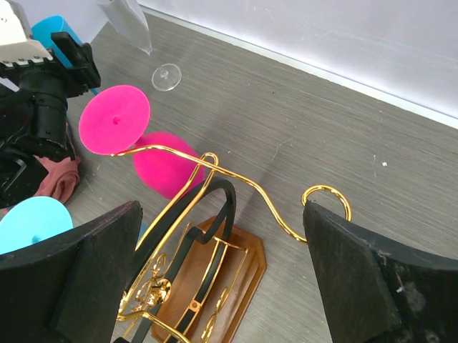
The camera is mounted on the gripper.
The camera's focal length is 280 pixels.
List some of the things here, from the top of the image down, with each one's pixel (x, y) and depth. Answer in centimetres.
1. pink wine glass: [117, 120]; 26.9 cm
2. brown wooden tray: [188, 280]; 45.1 cm

